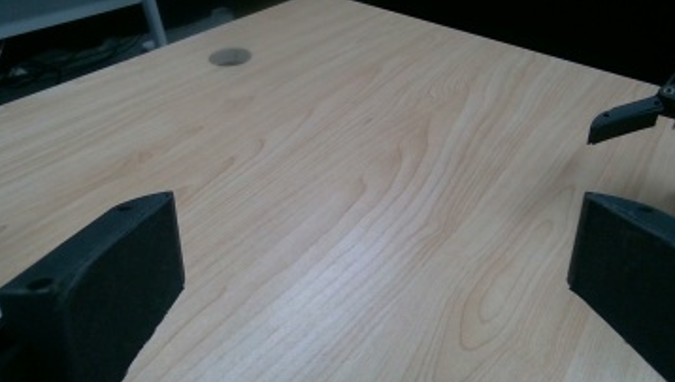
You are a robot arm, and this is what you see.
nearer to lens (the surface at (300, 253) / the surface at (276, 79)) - the surface at (300, 253)
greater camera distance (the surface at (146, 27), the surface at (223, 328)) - the surface at (146, 27)
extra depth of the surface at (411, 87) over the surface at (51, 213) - 14 centimetres
